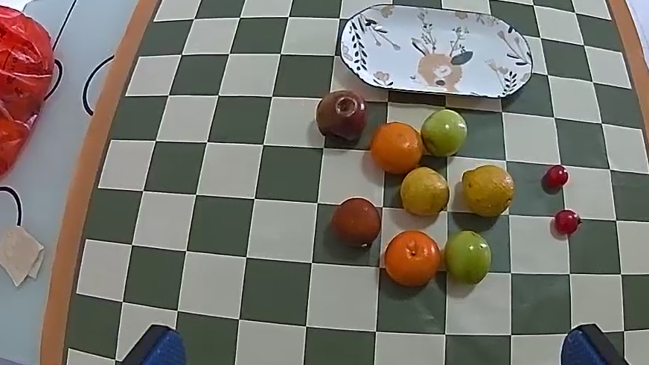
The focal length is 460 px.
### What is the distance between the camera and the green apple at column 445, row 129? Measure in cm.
Roughly 54.8cm

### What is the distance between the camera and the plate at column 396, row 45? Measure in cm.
Roughly 64.7cm

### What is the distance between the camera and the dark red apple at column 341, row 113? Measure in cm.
Roughly 54.7cm

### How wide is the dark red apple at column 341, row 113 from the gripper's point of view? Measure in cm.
Roughly 6.3cm

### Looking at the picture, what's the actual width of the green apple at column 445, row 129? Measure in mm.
Roughly 57mm

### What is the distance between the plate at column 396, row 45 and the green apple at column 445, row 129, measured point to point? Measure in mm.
Roughly 179mm

